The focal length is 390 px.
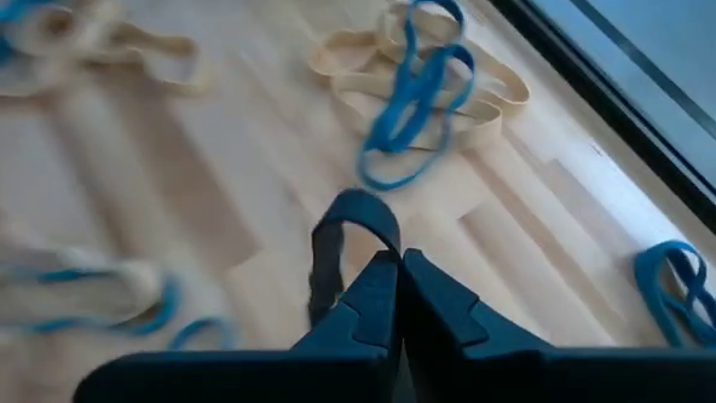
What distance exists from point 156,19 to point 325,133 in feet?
0.60

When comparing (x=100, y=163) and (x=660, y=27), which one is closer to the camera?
(x=100, y=163)

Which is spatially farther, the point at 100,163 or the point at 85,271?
the point at 100,163

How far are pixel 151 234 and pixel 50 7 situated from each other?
0.21m

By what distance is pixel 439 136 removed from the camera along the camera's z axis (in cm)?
33.2

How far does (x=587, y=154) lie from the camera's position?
34.3 cm

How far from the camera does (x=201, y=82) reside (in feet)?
1.07

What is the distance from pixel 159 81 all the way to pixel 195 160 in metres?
0.08

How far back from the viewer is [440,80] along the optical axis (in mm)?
331

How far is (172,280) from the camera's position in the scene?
0.883 feet

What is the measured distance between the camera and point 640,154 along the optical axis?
1.142ft

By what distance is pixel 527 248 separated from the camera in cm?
30.6

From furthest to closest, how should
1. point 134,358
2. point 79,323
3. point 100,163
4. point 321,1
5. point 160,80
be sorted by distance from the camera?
point 321,1 → point 160,80 → point 100,163 → point 79,323 → point 134,358

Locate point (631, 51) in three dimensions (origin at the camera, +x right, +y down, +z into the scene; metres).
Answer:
(1.053, -0.577, 1.473)

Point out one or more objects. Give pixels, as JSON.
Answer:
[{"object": "black band", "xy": [338, 243]}]

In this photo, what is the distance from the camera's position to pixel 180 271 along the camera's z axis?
0.27 meters

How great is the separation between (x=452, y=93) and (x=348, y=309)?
1.001 ft

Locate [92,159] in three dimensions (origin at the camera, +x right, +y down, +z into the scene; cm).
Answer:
(-19.8, -3.2, 29.3)
